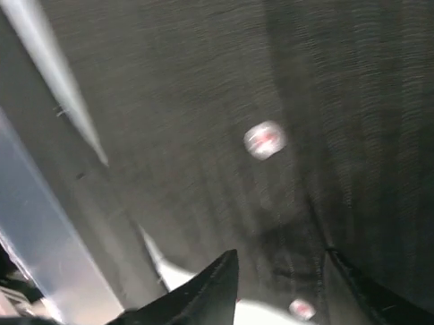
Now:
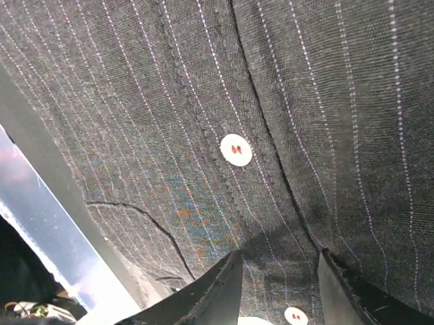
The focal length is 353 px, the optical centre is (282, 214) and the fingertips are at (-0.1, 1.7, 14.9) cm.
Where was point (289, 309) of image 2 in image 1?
[294, 301]
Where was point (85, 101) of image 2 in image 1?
[126, 72]
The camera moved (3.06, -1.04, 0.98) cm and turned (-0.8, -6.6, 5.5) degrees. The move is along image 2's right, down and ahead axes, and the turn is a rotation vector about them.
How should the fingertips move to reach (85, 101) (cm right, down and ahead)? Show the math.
Same point in image 1: (126, 72)
Lens distortion: small
With the camera's turn undone = (126, 72) rotated by (0.8, 6.6, -5.5) degrees = (159, 86)
Disparity in x = 159 - 85 = 74 px
Pixels from centre = 159 - 282 = -123 px
Depth = (focal length × move right - pixels from centre × move ahead) / disparity = (353 × 3.06 - (-123) × 0.98) / 74 = (1080.18 - (-120.54)) / 74 = 1200.72 / 74 = 16.2 cm
Right of the camera ≈ -9.2 cm
Down from the camera ≈ -5.2 cm
From the fingertips = (right, down, depth) - fingertips = (-9.2, -5.2, 16.2) - (-0.1, 1.7, 14.9) = (-9.1, -6.9, 1.3) cm
If I closed now, would that point be between the fingertips? no
